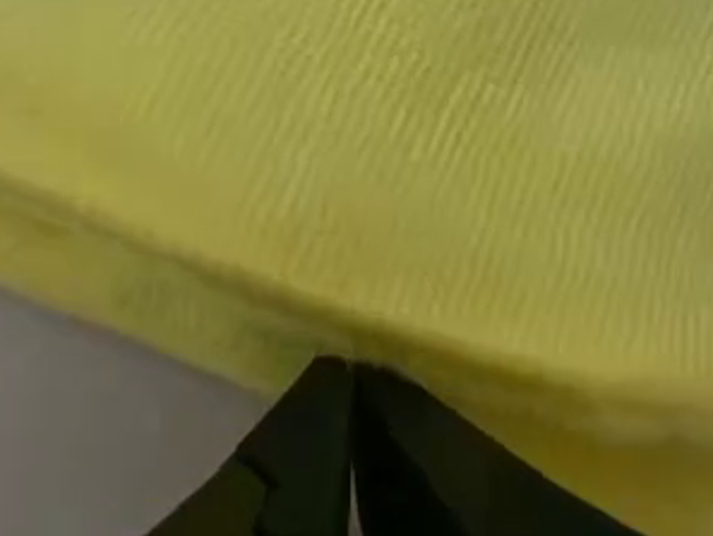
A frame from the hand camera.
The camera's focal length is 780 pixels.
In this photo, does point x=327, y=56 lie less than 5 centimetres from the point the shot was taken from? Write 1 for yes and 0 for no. 0
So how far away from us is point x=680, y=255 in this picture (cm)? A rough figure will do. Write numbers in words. Twelve centimetres
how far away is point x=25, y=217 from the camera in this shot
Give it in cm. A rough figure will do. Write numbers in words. Ten centimetres
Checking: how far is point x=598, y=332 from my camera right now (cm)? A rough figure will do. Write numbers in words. Twelve centimetres
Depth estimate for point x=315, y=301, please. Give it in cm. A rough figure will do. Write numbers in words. Eleven centimetres
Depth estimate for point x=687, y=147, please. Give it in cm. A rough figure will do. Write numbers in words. Thirteen centimetres
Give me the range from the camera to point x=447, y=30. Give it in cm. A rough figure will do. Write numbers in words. Twelve centimetres
